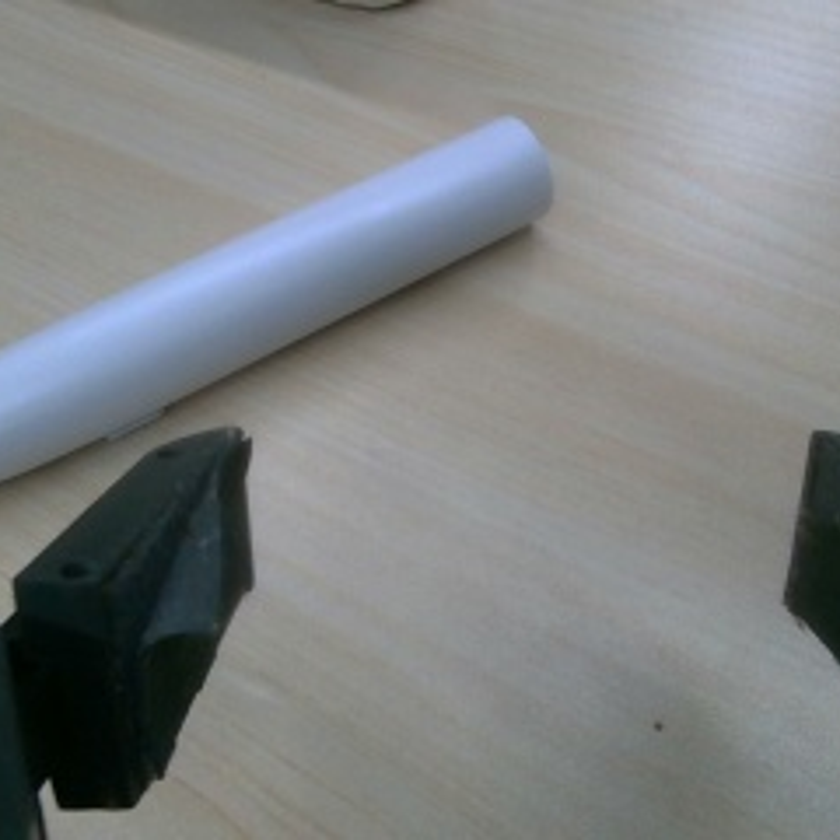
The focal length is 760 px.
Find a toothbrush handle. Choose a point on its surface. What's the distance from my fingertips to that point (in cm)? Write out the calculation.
Where the fingertips would meet: at (510, 464), depth ~ 11.2 cm
Toothbrush handle: at (218, 323), depth ~ 15.9 cm
Ahead = object depth - fingertip depth = 15.9 - 11.2 = 4.7 cm
Right of the fingertips ~ -5.7 cm
Down from the fingertips ~ -2.7 cm
Total distance = sqrt(ahead**2 + right**2 + down**2) = sqrt(4.7**2 + (-5.7)**2 + (-2.7)**2) = 7.9 cm
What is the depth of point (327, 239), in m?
0.165
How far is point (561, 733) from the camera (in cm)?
13.0
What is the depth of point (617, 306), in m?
0.180
